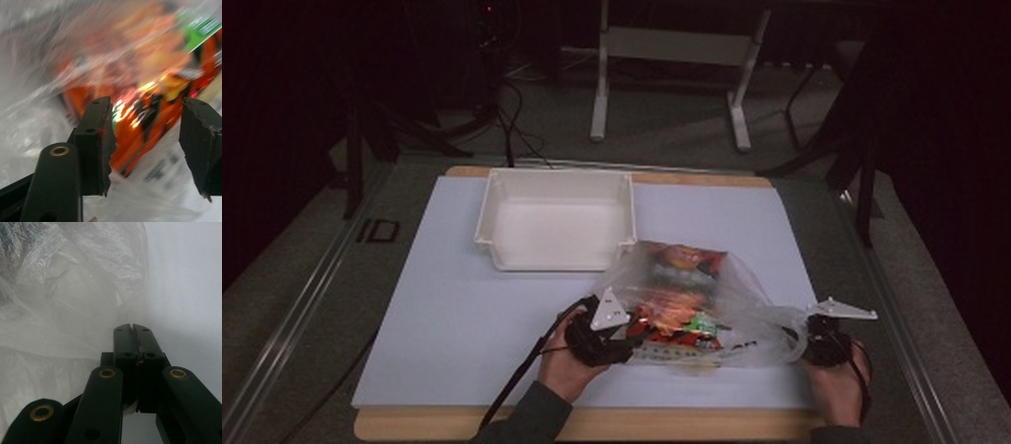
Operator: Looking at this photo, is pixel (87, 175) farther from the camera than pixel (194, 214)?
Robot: no
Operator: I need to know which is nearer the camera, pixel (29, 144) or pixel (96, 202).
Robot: pixel (96, 202)
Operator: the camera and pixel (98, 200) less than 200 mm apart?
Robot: yes
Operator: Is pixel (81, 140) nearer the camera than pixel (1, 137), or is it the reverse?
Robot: pixel (81, 140)
